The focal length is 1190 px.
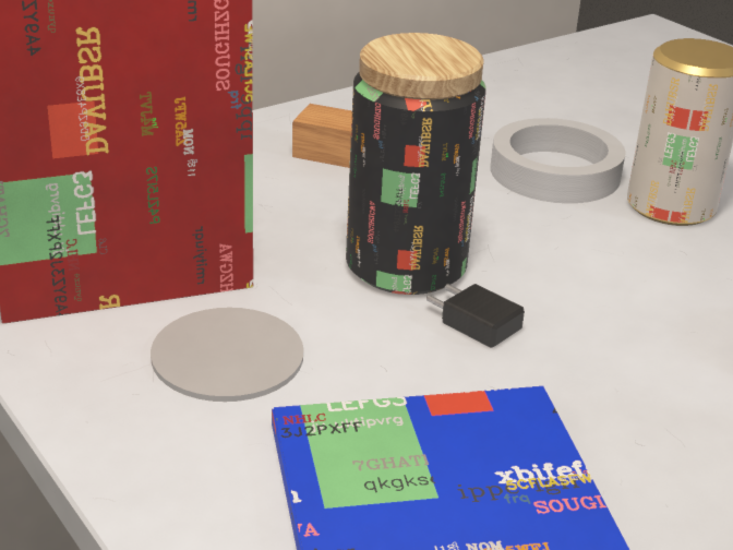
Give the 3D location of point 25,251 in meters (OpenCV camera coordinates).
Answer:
(-0.206, -0.014, 0.709)

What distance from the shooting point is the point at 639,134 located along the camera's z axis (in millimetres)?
872

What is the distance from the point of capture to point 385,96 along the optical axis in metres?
0.713

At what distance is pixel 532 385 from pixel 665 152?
0.787 feet

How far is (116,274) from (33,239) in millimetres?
58

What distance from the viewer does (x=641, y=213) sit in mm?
883

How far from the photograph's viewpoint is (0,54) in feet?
2.109

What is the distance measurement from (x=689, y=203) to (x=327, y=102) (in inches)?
13.24

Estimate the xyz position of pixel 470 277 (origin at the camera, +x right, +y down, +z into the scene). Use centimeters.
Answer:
(7.0, 0.2, 80.3)

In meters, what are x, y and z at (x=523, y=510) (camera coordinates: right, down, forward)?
(0.078, 0.117, 0.593)

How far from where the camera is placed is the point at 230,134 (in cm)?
71.6

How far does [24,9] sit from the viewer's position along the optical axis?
0.635 meters

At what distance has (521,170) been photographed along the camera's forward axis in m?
0.899

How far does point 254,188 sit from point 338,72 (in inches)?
13.64

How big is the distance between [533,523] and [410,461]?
7.3 centimetres

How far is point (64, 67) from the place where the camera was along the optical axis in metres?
0.659

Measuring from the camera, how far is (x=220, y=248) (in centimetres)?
75.5
